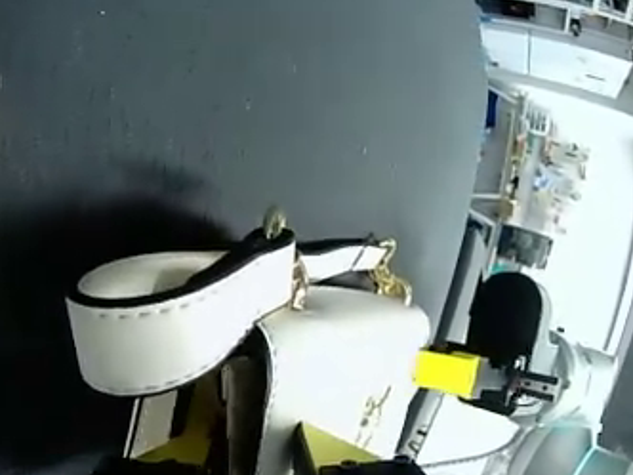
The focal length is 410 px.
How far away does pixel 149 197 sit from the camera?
97 mm

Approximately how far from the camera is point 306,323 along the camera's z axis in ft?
0.394

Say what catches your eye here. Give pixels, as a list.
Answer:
- white strap (185, 329)

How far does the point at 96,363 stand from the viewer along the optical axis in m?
0.063

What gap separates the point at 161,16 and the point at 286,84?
60 mm

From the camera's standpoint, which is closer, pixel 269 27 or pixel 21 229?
pixel 21 229

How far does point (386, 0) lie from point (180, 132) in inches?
6.72

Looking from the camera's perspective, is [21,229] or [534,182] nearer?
[21,229]

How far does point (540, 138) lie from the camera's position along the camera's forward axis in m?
4.346

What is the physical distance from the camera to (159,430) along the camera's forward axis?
0.349ft

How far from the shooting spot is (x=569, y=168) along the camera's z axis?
421.8 centimetres

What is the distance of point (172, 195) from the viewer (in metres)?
0.104

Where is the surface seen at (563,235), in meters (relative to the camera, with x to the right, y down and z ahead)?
(2.970, -0.106, 4.191)

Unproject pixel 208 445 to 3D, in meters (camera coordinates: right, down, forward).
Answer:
(-0.025, 0.051, 0.087)

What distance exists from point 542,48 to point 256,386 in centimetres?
415.0

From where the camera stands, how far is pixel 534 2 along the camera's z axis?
2741mm

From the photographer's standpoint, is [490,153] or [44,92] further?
[490,153]

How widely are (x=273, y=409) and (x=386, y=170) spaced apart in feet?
0.607
